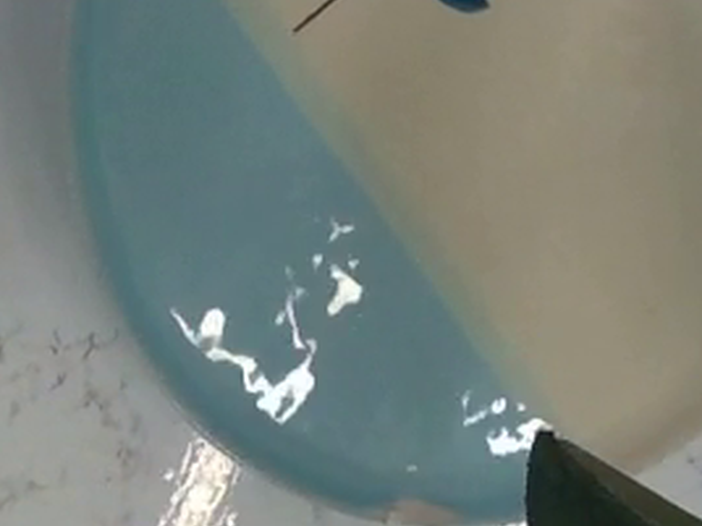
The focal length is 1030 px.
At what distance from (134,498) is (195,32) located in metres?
0.11

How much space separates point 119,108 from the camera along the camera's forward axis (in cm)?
21.7

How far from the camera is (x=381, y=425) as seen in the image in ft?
0.85

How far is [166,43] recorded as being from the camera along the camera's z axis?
21.8cm

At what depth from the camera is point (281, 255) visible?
0.24 metres

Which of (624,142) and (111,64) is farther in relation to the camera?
(624,142)

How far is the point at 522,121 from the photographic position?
25.5 centimetres

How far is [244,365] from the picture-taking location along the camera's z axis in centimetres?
24.0

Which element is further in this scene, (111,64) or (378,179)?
(378,179)

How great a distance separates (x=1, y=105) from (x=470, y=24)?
0.11 meters

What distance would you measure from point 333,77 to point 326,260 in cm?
4.2

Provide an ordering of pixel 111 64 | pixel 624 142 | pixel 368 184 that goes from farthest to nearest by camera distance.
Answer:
1. pixel 624 142
2. pixel 368 184
3. pixel 111 64

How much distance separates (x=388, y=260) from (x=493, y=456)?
64 mm

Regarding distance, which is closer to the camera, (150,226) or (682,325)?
(150,226)

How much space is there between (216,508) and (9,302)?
7.2cm

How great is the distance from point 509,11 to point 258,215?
75 millimetres

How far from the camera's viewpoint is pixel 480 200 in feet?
0.84

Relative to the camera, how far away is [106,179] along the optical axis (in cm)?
21.7

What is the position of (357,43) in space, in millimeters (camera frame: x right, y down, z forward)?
(1, -48, 233)

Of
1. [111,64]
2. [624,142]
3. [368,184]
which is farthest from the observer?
[624,142]

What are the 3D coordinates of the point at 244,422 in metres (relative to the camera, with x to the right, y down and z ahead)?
(-0.025, 0.038, 0.239)

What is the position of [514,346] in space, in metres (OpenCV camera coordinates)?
(0.042, 0.022, 0.268)

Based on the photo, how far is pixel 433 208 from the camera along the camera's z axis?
0.822 ft
